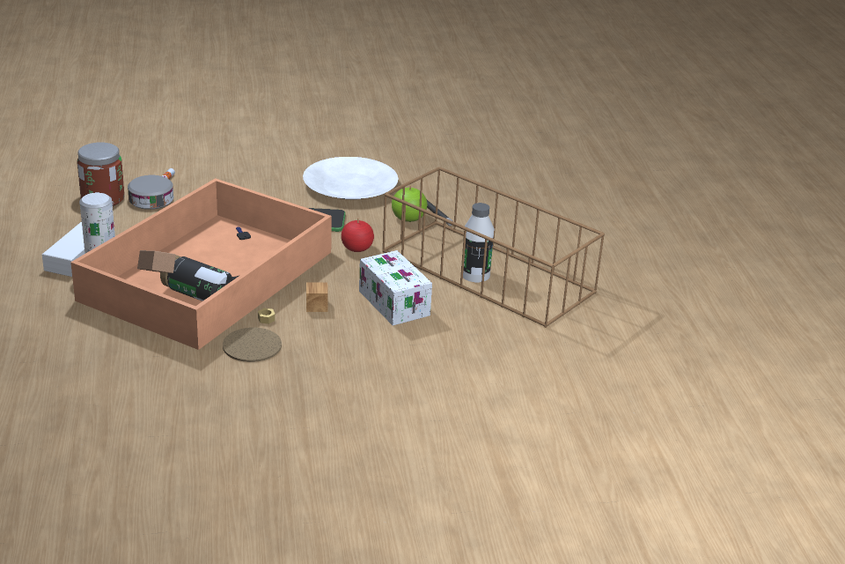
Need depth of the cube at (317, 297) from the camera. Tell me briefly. Depth: 2.08 m.
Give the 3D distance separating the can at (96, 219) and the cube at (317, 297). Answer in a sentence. It's about 0.40 m.
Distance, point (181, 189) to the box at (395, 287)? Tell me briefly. About 0.62 m, straight-line.
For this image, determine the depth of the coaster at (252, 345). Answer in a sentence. The coaster at (252, 345) sits about 1.99 m away.
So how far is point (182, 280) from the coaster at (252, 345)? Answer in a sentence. The distance is about 0.18 m.
